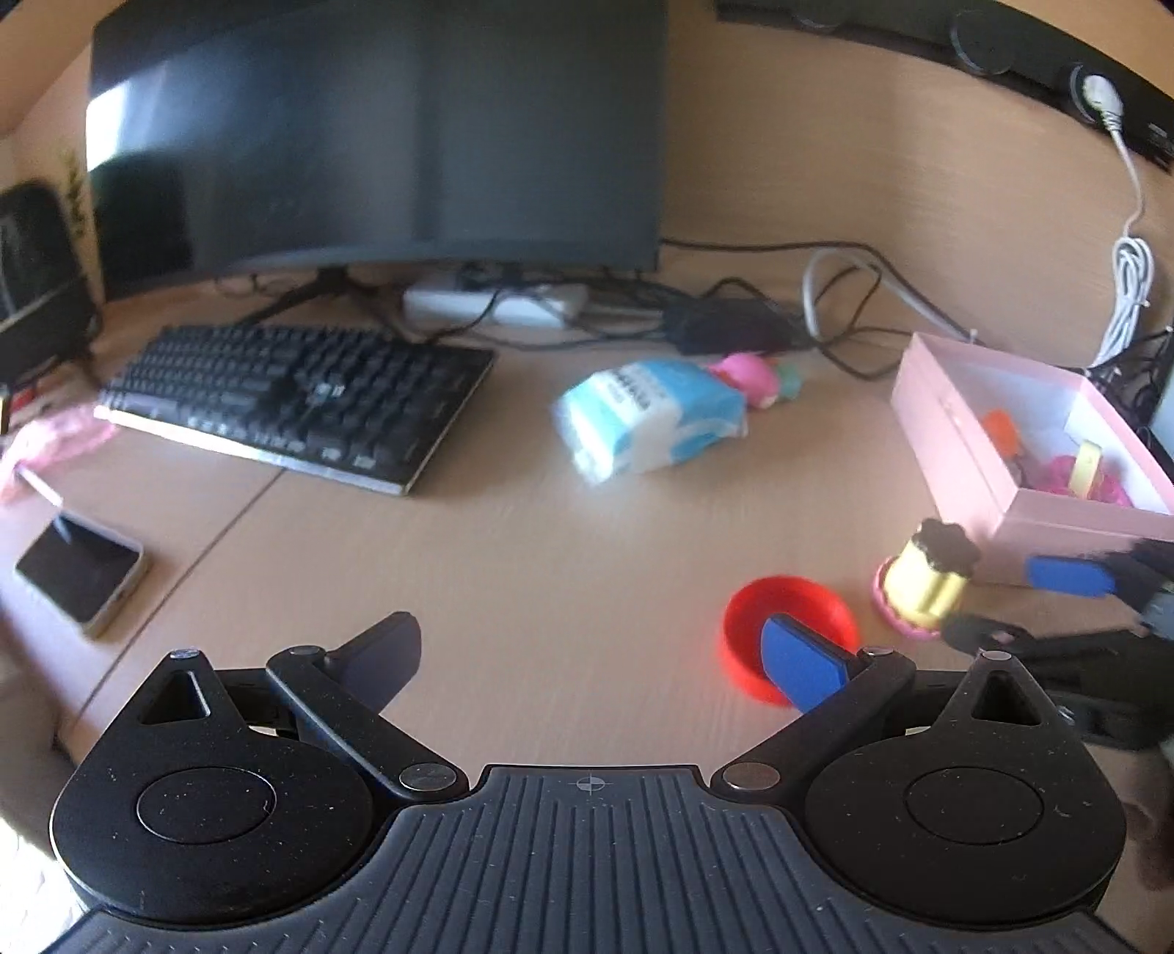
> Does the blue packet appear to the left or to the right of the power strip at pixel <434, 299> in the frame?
right
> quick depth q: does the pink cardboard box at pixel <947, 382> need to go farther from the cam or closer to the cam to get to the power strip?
farther
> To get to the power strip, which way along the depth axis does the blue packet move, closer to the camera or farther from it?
farther
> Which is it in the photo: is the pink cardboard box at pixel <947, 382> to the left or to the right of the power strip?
right
